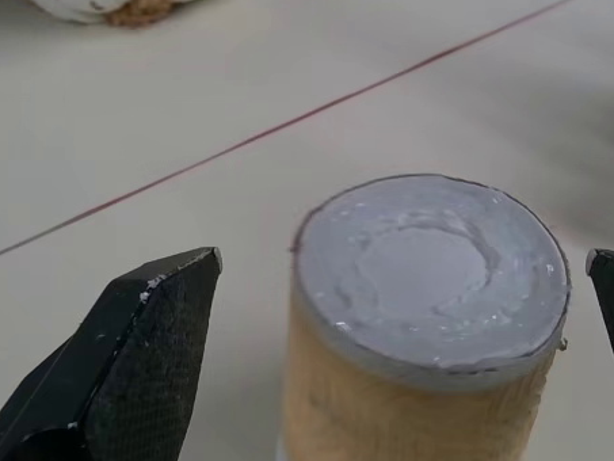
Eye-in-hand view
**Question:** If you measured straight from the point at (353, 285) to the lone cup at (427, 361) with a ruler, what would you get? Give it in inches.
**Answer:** 0.8in

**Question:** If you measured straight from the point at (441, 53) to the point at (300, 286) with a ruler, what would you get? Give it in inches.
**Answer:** 11.4in

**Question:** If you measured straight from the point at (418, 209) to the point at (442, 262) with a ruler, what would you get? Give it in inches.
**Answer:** 0.6in

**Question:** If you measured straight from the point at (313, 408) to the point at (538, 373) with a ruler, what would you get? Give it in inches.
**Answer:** 1.8in

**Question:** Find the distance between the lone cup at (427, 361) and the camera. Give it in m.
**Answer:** 0.086m

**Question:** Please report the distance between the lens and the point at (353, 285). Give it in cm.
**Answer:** 9.8cm

